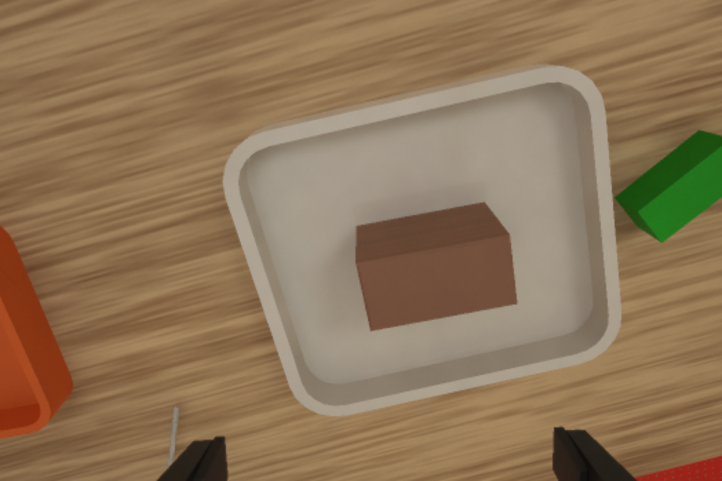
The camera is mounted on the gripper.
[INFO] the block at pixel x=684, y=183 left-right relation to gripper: Right
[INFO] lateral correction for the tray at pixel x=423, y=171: Right
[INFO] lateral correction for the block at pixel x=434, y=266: Right
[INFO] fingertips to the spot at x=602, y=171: 6.6 inches
